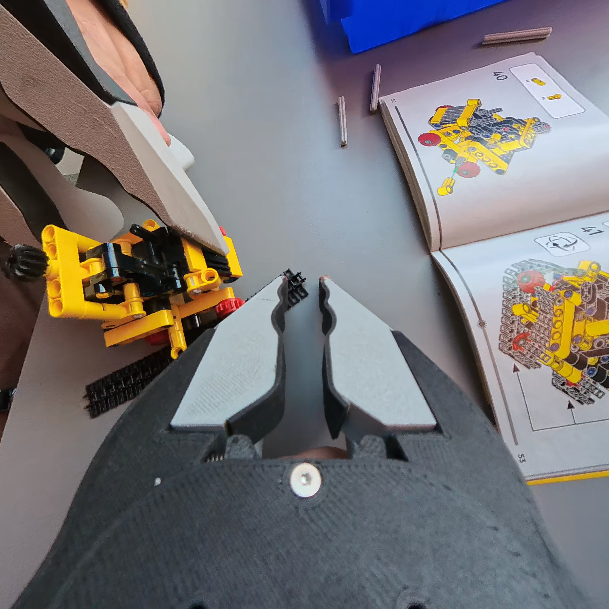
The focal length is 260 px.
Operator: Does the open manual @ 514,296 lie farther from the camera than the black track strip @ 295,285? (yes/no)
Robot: no
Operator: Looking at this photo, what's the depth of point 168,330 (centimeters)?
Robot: 13.2 cm
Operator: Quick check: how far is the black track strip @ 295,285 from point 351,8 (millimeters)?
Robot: 184 mm
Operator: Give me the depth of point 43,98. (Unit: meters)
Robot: 0.090 m
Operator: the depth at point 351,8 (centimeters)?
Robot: 16.6 cm
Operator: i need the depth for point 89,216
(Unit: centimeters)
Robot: 15.2 cm
